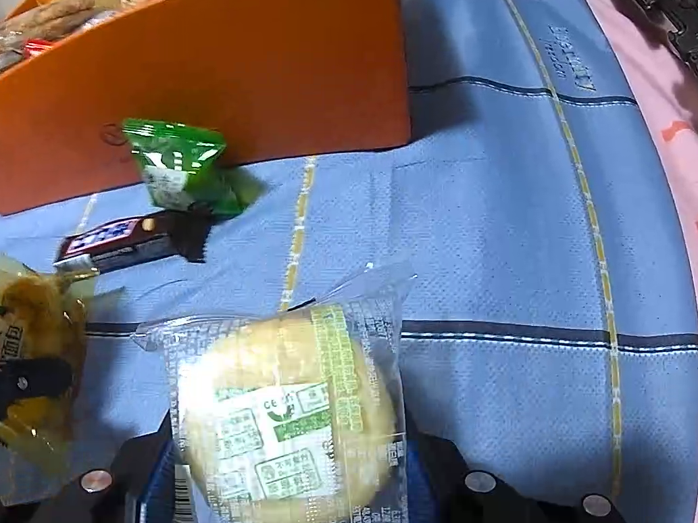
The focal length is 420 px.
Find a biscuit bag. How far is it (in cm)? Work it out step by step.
Pixel: (286, 407)
Opposite edges: (175, 439), (403, 409)
Apparent span = sqrt((403 - 175)^2 + (439 - 409)^2) = 230 px
Real span: about 5.6 cm
Depth = focal length * real span / apparent span = 420 * 5.6 / 230 = 10.2 cm
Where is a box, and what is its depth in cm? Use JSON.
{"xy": [286, 59], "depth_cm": 16.7}
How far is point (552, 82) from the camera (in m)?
0.217
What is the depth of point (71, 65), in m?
0.163
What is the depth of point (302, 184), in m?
0.221
